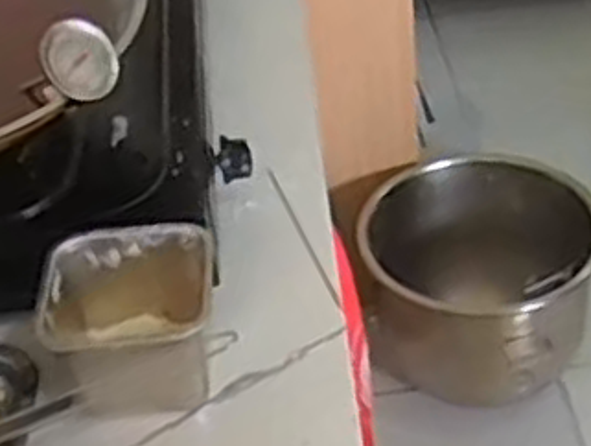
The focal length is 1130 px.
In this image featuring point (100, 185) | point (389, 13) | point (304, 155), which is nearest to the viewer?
point (100, 185)

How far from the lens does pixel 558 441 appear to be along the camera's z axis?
1.59 meters

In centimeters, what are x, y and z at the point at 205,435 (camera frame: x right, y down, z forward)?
(-6.4, 15.0, 79.3)

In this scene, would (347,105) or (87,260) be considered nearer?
(87,260)

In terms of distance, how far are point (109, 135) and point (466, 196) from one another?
2.738 ft

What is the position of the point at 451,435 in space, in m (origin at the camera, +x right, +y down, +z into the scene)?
(0.226, 0.308, 1.609)

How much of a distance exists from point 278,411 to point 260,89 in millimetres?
400

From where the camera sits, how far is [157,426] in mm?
792

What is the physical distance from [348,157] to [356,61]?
15.4cm

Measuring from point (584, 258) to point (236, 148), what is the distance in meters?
0.84

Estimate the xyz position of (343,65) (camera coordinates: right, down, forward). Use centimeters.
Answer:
(7.0, -22.8, 164.9)

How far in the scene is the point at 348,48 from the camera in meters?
1.64

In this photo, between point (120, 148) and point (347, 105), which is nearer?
point (120, 148)

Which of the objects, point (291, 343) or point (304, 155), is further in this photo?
point (304, 155)

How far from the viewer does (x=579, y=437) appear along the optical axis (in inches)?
62.67

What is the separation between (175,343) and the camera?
0.75 meters

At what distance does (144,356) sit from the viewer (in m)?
0.76

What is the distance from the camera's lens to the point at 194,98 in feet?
3.12

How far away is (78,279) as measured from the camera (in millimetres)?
823

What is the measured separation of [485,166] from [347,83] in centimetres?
23.6

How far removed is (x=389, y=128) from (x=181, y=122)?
802 mm

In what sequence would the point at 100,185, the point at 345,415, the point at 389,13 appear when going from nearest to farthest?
the point at 345,415 < the point at 100,185 < the point at 389,13

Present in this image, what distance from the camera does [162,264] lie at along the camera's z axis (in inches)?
32.84
